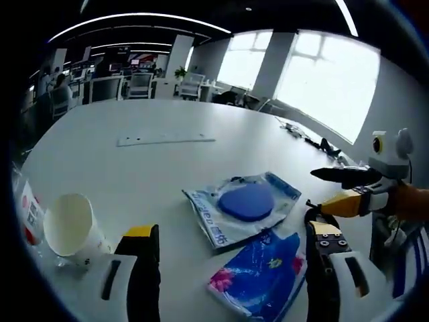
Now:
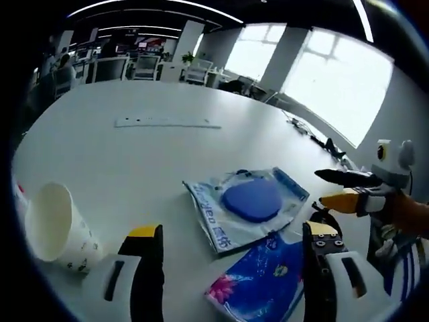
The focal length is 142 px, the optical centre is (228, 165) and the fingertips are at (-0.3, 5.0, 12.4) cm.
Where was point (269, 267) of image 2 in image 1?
[264, 261]
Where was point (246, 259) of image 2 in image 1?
[242, 253]
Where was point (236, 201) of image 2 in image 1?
[231, 204]
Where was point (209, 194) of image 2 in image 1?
[206, 199]
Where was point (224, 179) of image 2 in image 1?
[220, 186]
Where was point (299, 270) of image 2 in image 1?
[297, 264]
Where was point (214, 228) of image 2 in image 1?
[211, 227]
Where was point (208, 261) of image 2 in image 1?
[207, 257]
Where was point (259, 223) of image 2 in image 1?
[252, 222]
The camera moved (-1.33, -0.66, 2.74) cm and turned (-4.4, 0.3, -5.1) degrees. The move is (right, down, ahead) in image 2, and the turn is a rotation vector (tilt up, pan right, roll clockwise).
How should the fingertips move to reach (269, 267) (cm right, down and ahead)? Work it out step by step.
Match in image 1: (264, 261)
Lens distortion: too large to triangulate
Estimated depth ≈ 13.5 cm
Right of the camera ≈ 5.0 cm
Down from the camera ≈ 12.5 cm
From the fingertips = (right, down, depth) - fingertips = (5.0, 12.5, 13.5) - (-0.3, 5.0, 12.4) = (5.3, 7.5, 1.1) cm
Between the fingers? no
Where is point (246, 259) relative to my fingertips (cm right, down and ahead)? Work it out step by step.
Match in image 1: (242, 253)
Lens distortion: too large to triangulate
Estimated depth ≈ 14.2 cm
Right of the camera ≈ 2.1 cm
Down from the camera ≈ 11.2 cm
From the fingertips = (right, down, depth) - fingertips = (2.1, 11.2, 14.2) - (-0.3, 5.0, 12.4) = (2.4, 6.2, 1.8) cm
Between the fingers? no
